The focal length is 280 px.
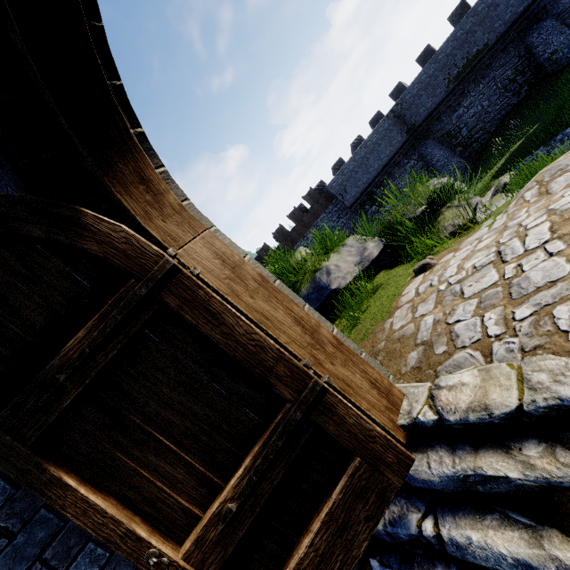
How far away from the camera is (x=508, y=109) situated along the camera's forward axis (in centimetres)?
2064

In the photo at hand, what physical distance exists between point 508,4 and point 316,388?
2745 centimetres

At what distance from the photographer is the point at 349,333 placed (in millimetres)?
4465

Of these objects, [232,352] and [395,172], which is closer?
[232,352]

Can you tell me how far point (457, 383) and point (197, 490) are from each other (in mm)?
1900

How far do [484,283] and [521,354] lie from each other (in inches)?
36.2

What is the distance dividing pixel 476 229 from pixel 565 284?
10.1 feet

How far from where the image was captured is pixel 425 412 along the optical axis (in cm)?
211

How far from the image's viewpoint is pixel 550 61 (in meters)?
17.8

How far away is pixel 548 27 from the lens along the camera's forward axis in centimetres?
1723

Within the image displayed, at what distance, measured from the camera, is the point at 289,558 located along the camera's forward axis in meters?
1.69

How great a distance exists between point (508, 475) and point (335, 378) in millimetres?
1087

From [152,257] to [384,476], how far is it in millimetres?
1994

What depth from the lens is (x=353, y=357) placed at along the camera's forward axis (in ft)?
7.69

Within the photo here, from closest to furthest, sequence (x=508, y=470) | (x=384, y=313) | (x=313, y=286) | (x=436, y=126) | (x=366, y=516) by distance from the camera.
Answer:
1. (x=508, y=470)
2. (x=366, y=516)
3. (x=384, y=313)
4. (x=313, y=286)
5. (x=436, y=126)

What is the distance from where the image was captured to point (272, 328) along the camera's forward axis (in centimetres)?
209

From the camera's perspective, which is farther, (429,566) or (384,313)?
(384,313)

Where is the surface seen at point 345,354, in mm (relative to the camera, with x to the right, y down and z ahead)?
(489, 562, 2320)

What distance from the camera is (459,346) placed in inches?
94.0

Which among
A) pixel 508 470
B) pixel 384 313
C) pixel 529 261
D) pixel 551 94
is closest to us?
pixel 508 470

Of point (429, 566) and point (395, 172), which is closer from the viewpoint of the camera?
point (429, 566)

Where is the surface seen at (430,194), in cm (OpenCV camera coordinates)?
(295, -183, 578)

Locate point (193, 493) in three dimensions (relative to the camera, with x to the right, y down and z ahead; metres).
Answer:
(-0.53, 1.21, 1.65)
